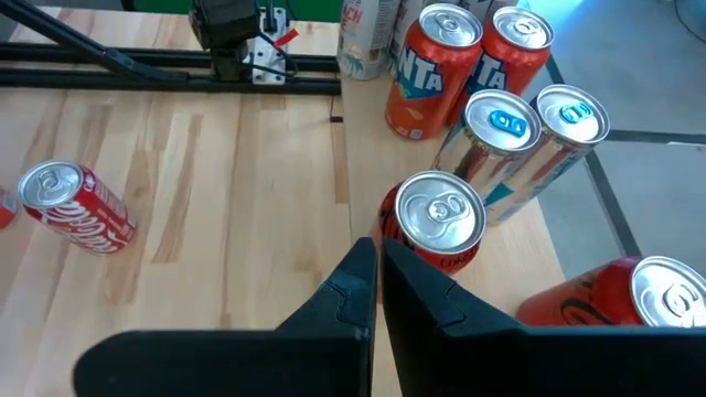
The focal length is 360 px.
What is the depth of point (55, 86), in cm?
53.8
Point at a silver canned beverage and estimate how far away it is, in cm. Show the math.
Pixel: (493, 136)
Endpoints: (458, 121), (520, 159)
Size in the image = √((520 − 458)² + (159 − 121)²) = 73 px
Physical size ≈ 4.6 cm
Depth = focal length × physical size / size in the image = 360 × 4.6 / 73 = 22.7 cm
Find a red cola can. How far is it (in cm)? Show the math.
Pixel: (67, 199)
Endpoints: (28, 171), (130, 238)
Size in the image = √((130 − 28)² + (238 − 171)²) = 122 px
Physical size ≈ 12.4 cm
Depth = focal length × physical size / size in the image = 360 × 12.4 / 122 = 36.6 cm
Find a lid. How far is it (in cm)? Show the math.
Pixel: (439, 210)
Endpoints: (396, 212), (484, 212)
Size in the image = 484 − 396 = 88 px
Physical size ≈ 5.3 cm
Depth = focal length × physical size / size in the image = 360 × 5.3 / 88 = 21.7 cm
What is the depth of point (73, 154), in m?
0.492
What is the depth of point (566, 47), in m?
2.108
